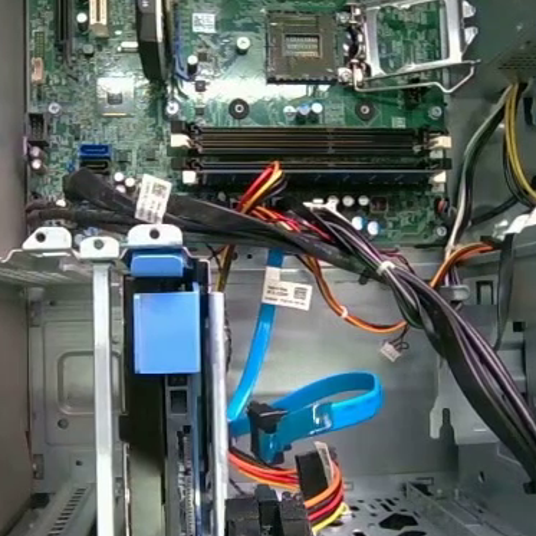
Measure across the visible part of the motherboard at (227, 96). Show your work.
Actual span ≈ 24.2 cm
Edge pixels: (29, 96), (444, 96)
Span in pixels = 444 - 29 = 415 px
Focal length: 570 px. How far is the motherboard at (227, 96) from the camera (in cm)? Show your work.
Depth = focal length · actual span / span in pixels = 570 · 24.2 / 415 = 33.2 cm
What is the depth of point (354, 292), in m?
0.347
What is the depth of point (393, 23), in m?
0.339
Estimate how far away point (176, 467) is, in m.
0.188
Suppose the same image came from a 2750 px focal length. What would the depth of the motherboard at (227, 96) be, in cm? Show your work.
Depth = focal length · actual span / span in pixels = 2750 · 24.2 / 415 = 160.4 cm
